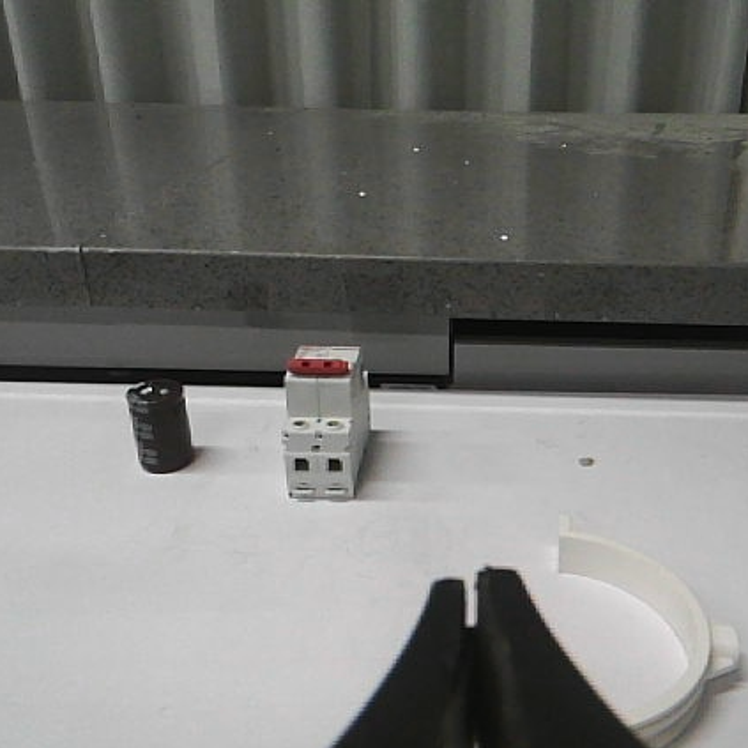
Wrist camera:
the black cylinder @ (158, 407) camera distance ... 47.8 centimetres.
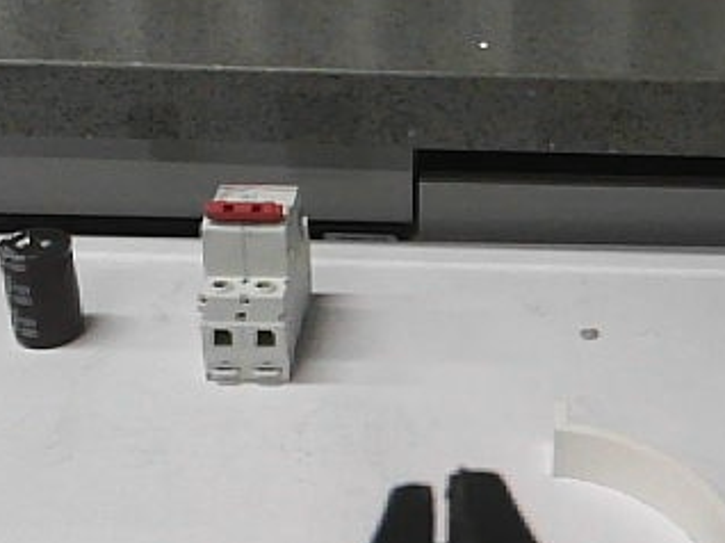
the black cylinder @ (37, 261) camera distance ... 47.8 centimetres.
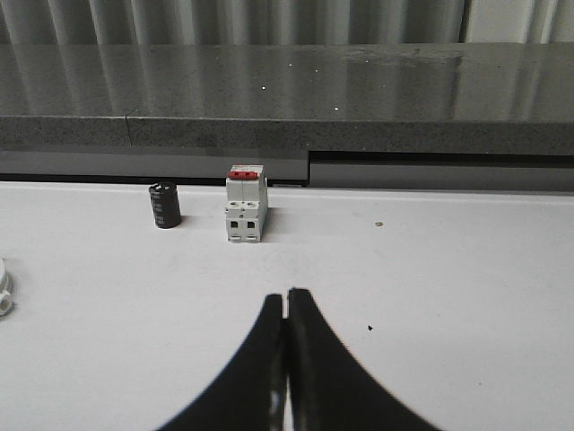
the black cylinder @ (162, 192) camera distance ... 48.5 centimetres.
